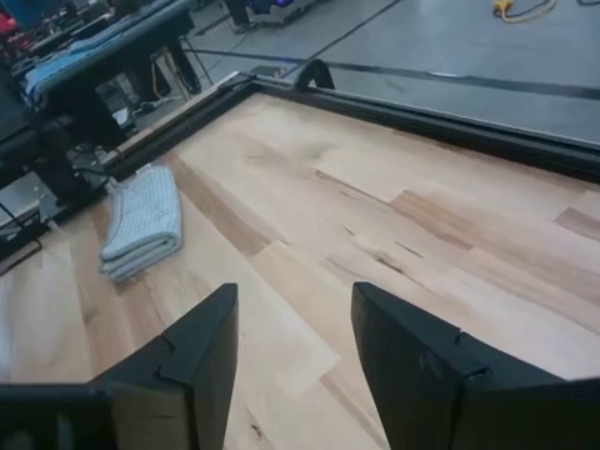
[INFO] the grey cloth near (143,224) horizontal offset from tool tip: 15 centimetres left
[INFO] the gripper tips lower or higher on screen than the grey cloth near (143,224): lower
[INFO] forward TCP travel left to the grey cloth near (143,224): 37 centimetres
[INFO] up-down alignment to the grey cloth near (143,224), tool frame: 11 centimetres down
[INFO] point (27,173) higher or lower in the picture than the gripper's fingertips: higher
